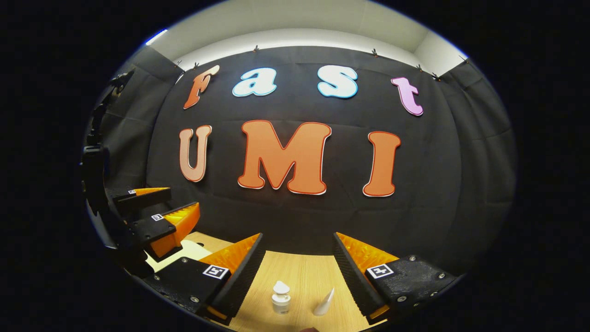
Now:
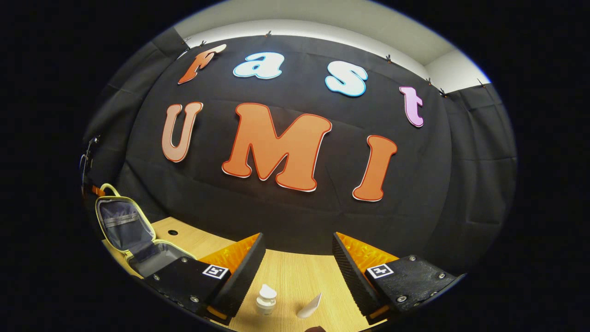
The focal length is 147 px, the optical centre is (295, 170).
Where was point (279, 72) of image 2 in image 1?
[274, 86]
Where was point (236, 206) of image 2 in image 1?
[256, 215]
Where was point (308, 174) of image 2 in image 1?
[316, 178]
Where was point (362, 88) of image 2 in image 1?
[354, 88]
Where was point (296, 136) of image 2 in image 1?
[299, 145]
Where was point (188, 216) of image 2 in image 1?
[213, 229]
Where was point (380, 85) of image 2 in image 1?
[372, 81]
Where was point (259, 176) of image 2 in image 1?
[272, 186]
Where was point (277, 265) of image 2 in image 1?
[299, 266]
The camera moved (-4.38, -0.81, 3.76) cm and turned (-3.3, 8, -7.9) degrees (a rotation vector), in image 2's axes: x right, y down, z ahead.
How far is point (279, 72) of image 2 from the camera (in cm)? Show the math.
Match in image 1: (274, 86)
Lens distortion: too large to triangulate
Estimated depth ≈ 47.4 cm
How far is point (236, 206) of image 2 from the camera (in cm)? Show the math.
Match in image 1: (256, 215)
Lens distortion: too large to triangulate
Estimated depth ≈ 54.5 cm
